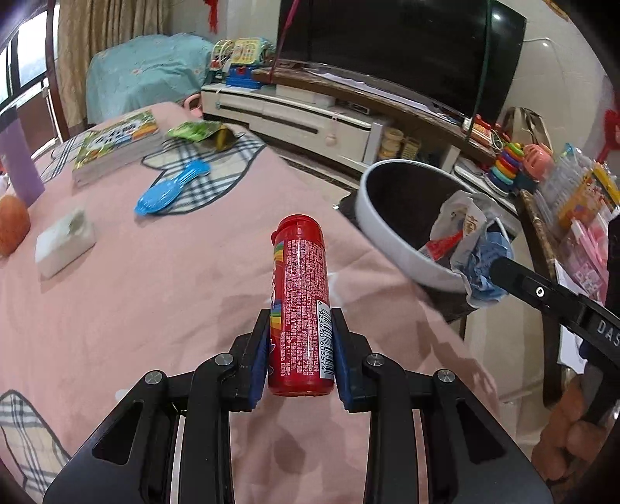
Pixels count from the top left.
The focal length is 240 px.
Operator: Which fits the blank to make this false, farther from or closer to: 'the red candy tube @ x=300, y=349 is ___ the camera than the book @ x=128, y=140'?
Robot: farther from
Operator: If the book @ x=128, y=140 is dragged toward the red candy tube @ x=300, y=349, which side of the book @ x=128, y=140 trails, left or right?
Robot: left
Operator: After the wrist spins the camera half a turn around its viewing axis, where would the book @ x=128, y=140 be relative to the red candy tube @ x=300, y=349: left or right?
Robot: right
